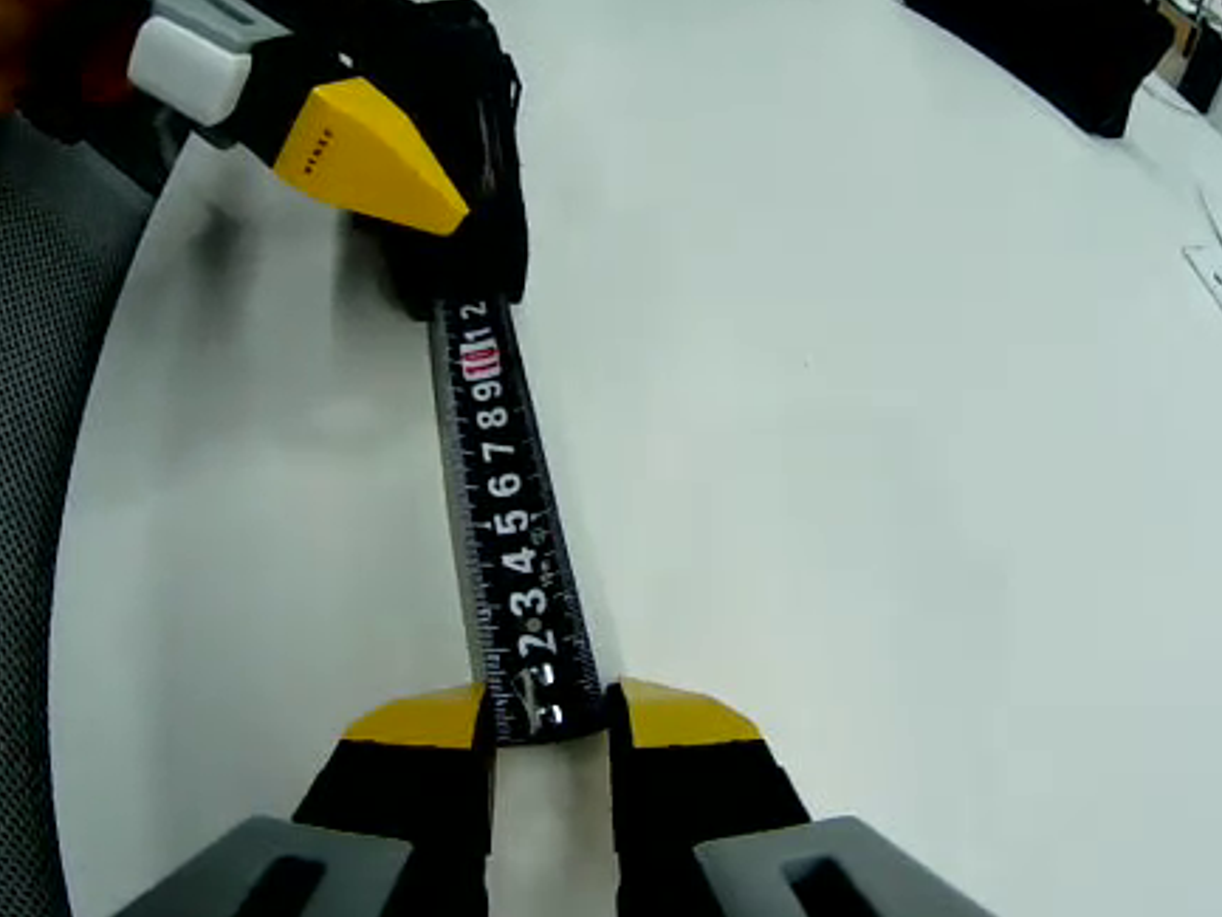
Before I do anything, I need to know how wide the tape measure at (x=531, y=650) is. I'd put it at 0.024 m.
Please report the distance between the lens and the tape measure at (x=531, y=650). It's about 0.118 m away.
